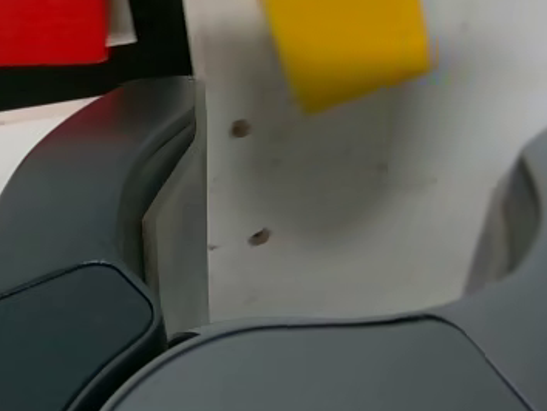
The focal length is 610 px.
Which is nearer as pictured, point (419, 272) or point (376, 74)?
point (376, 74)

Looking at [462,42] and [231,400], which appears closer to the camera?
[231,400]

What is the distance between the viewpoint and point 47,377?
64mm

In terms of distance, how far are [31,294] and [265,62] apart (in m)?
0.159

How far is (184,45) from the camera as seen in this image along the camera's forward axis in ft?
0.673

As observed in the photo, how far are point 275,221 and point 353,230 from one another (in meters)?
0.036

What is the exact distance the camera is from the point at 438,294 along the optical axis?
31.2cm

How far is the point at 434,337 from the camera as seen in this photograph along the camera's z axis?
66 millimetres

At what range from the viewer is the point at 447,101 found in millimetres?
242

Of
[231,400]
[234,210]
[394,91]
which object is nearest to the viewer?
[231,400]

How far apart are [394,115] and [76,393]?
0.198m

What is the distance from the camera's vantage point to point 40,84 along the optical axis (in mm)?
202

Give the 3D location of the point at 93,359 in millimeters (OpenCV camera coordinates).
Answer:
(-20, 17, 65)

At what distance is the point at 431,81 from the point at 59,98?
13.9 centimetres

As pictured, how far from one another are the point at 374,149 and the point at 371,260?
2.43 inches

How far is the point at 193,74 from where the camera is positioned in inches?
8.37

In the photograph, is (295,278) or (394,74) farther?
(295,278)

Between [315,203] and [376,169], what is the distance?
28mm

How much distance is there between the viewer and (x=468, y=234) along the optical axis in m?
0.289

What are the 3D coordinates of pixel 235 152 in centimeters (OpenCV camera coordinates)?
(-1.5, -2.1, 23.7)

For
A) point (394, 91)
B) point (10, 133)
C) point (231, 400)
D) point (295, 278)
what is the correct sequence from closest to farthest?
point (231, 400), point (10, 133), point (394, 91), point (295, 278)

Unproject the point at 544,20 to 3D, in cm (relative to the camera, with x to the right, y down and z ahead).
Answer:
(9.7, -6.7, 22.8)

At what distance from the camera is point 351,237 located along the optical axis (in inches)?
10.92
